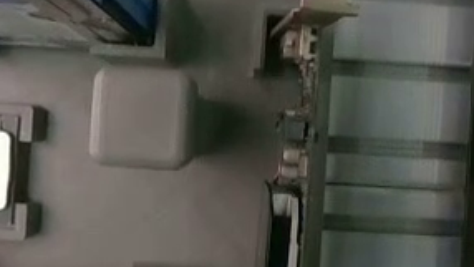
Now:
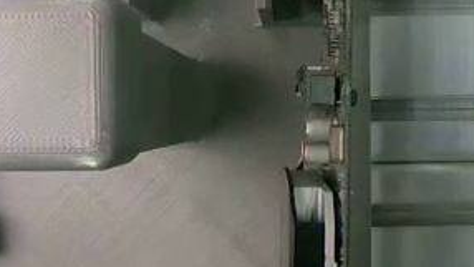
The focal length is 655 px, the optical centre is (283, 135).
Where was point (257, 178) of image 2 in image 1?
[241, 188]
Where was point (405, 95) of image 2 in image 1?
[353, 135]
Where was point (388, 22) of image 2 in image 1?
[344, 81]
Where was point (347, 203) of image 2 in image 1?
[306, 211]
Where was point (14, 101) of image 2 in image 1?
[131, 129]
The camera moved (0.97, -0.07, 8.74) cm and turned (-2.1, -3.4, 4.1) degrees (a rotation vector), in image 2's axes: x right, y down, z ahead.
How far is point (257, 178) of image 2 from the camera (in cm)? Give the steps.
Same point in image 1: (241, 188)
Lens distortion: small
Without the rotation = (241, 188) rotated by (2.1, 3.4, -4.1) degrees = (283, 165)
Disparity in x = 283 - 257 = 26 px
Pixels from centre = 283 - 283 = 0 px
Depth = (focal length * move right - pixels from centre * move ahead) / disparity = (655 * 0.97 - 0 * 8.74) / 26 = (635.35 - 0) / 26 = 635.35 / 26 = 24.4 cm
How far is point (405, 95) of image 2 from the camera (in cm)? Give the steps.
Same point in image 1: (353, 135)
Lens distortion: small
Without the rotation = (353, 135) rotated by (2.1, 3.4, -4.1) degrees = (392, 104)
Disparity in x = 392 - 405 = -13 px
Pixels from centre = 392 - 283 = 109 px
Depth = (focal length * move right - pixels from centre * move ahead) / disparity = (655 * 0.97 - 109 * 8.74) / (-13) = (635.35 - 952.66) / (-13) = -317.31 / (-13) = 24.4 cm
